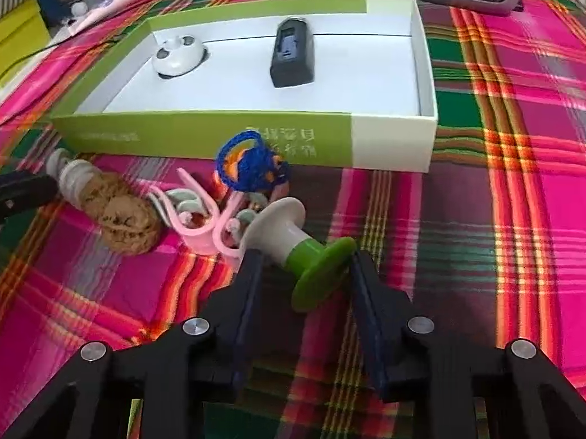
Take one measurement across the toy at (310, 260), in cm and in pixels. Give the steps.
Actual size: about 3.7 cm
Endpoints: (264, 209), (336, 288)
Apparent size = sqrt((336 - 264)^2 + (288 - 209)^2) = 107 px
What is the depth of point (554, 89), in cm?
19.6
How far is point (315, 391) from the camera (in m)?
0.107
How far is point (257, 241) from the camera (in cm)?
11.4
